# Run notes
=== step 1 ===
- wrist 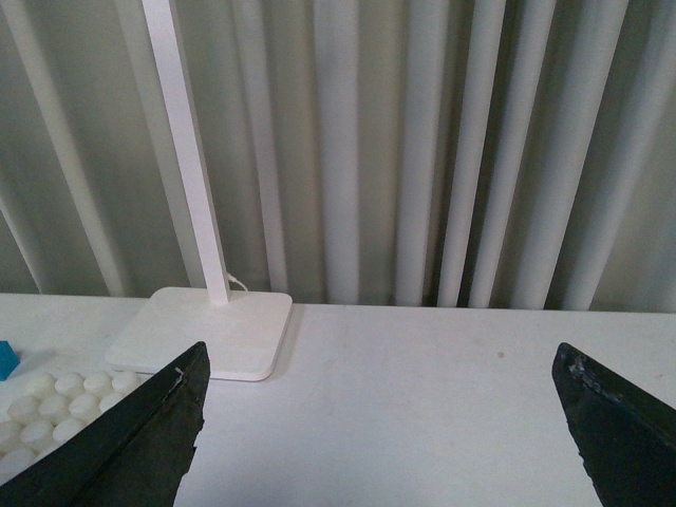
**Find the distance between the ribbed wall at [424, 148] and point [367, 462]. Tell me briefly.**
Approximately 35.6cm.

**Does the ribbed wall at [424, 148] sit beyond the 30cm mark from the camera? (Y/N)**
Y.

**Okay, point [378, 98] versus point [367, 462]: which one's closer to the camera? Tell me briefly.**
Point [367, 462] is nearer the lens.

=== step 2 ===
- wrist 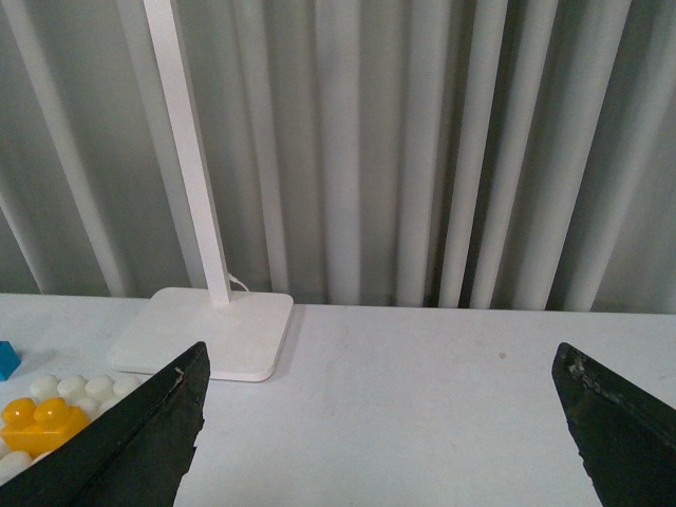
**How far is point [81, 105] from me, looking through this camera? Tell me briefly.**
Roughly 54.4cm from the viewpoint.

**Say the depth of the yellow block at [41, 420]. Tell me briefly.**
Around 38.1cm.

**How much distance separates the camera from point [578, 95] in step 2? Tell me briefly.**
Maybe 45.8cm.

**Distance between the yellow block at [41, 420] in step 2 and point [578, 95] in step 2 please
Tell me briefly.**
About 63.2cm.

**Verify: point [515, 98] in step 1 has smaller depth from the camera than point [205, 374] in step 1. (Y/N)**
N.

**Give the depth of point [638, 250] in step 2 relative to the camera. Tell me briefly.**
Roughly 57.1cm from the viewpoint.

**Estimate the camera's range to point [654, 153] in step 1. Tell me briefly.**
Its depth is about 49.5cm.

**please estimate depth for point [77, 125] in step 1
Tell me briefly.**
The depth is 55.3cm.

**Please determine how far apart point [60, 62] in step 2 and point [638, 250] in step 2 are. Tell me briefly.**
Somewhere around 79.2cm.

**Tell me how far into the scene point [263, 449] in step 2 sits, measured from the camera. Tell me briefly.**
Approximately 40.5cm.

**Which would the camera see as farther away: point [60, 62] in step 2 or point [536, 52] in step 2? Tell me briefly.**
Farther: point [60, 62] in step 2

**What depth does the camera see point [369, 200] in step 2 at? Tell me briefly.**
Close to 57.1cm.

